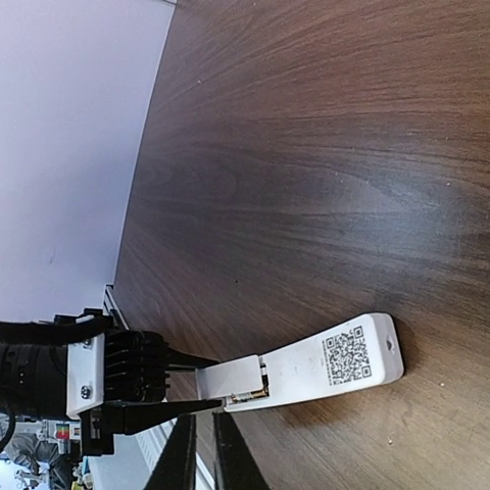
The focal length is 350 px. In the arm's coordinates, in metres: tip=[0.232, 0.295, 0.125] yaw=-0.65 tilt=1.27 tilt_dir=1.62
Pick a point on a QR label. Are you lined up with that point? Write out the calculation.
QR label: at (344, 349)
Where the gripper would land if it went straight down: (413, 390)
Error right in the image ≈ -0.024 m
Error up in the image ≈ 0.027 m
Image right, in the arm's axes = (cos(yaw), sin(yaw)) = (cos(-0.65), sin(-0.65)) = (0.796, -0.605)
Image up, in the arm's axes = (-sin(yaw), cos(yaw)) = (0.605, 0.796)
Move = error right * image right + error up * image up = -0.024 * (0.796, -0.605) + 0.027 * (0.605, 0.796) = (-0.003, 0.036) m
Goal = tip + move = (0.232, 0.295) + (-0.003, 0.036) = (0.229, 0.331) m
Length of the move = sqrt((-0.003)^2 + 0.036^2) = 0.036 m
Lined up (within 0.02 m)? 0.036 >= 0.02, so no
